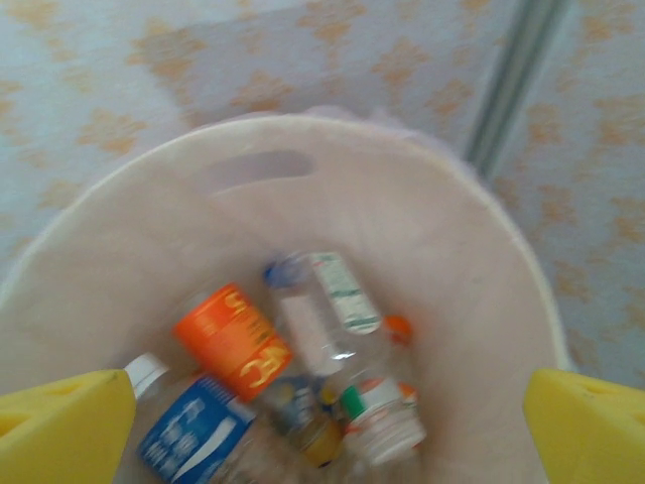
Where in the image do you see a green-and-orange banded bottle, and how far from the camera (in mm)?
(381,413), 257 mm

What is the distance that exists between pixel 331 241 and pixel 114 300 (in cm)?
17.0

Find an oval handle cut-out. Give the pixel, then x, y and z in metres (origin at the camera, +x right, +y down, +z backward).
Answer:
[252,169], at (-0.052, -0.049, -0.279)

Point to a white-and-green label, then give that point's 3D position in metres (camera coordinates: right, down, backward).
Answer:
(345, 292), at (0.014, 0.041, -0.299)

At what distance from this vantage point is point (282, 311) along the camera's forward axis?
343 millimetres

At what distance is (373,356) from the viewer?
0.293 metres

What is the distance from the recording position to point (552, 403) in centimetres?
8.3

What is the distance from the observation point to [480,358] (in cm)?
23.3

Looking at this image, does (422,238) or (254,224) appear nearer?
(422,238)

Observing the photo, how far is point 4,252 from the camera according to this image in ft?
1.405

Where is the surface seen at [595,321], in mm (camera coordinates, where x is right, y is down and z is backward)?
(306, 94, -444)

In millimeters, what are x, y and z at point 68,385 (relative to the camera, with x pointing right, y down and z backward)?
(-54, 31, -81)

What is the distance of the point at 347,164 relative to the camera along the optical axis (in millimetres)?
263

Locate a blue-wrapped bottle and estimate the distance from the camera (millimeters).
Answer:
(197,434), 236 millimeters

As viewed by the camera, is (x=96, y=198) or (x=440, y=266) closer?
(x=96, y=198)

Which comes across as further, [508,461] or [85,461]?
[508,461]

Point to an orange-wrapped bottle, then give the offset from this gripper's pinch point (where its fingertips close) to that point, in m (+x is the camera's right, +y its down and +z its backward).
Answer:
(232,343), offset (-0.068, 0.039, -0.187)

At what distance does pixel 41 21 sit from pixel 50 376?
242mm

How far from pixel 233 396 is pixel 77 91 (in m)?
0.273

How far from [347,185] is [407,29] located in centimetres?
19.4

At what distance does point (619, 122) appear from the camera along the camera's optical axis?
346 mm

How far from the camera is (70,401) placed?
7.3cm
